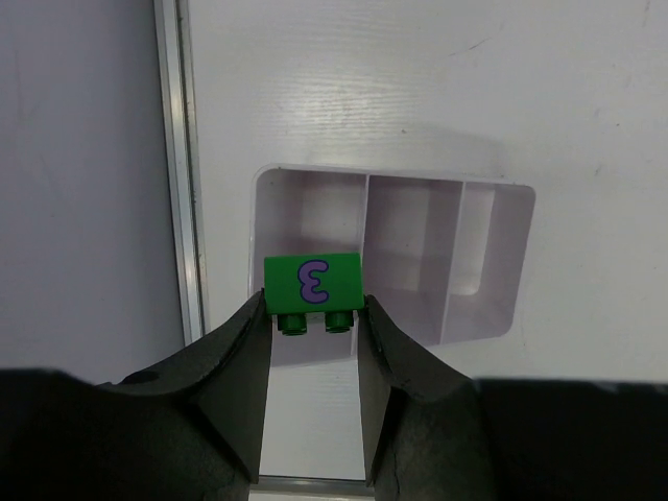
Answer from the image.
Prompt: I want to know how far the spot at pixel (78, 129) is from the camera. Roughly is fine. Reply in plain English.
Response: From where the picture was taken, the spot at pixel (78, 129) is about 24 centimetres away.

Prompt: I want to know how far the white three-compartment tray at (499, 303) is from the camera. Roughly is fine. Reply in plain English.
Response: From where the picture was taken, the white three-compartment tray at (499, 303) is about 27 centimetres away.

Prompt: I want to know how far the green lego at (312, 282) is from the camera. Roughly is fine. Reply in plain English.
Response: From where the picture was taken, the green lego at (312, 282) is about 13 centimetres away.

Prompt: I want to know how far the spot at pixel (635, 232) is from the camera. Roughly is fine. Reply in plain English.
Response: From where the picture was taken, the spot at pixel (635, 232) is about 30 centimetres away.

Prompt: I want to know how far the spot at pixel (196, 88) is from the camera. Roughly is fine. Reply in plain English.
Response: From where the picture was taken, the spot at pixel (196, 88) is about 29 centimetres away.

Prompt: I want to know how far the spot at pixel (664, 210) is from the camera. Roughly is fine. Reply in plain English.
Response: From where the picture was taken, the spot at pixel (664, 210) is about 29 centimetres away.

